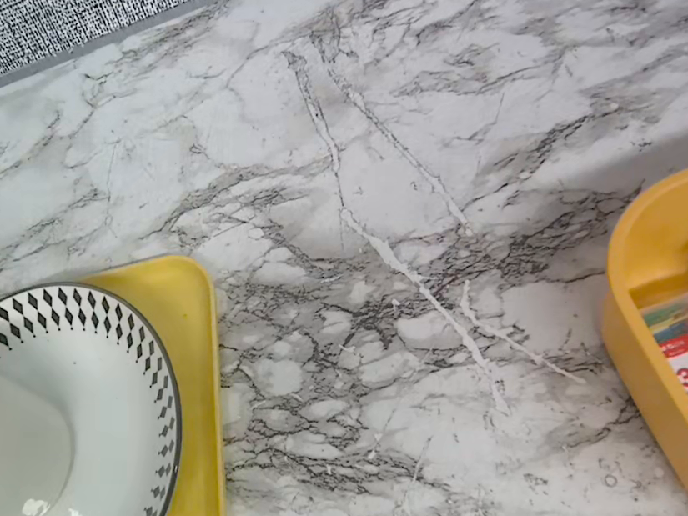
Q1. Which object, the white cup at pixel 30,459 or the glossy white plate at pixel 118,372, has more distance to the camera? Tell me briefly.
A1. The glossy white plate.

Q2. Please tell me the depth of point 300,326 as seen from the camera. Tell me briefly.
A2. 33.6 cm or so.

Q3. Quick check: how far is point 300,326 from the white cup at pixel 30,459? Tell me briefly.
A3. They're about 16.8 cm apart.

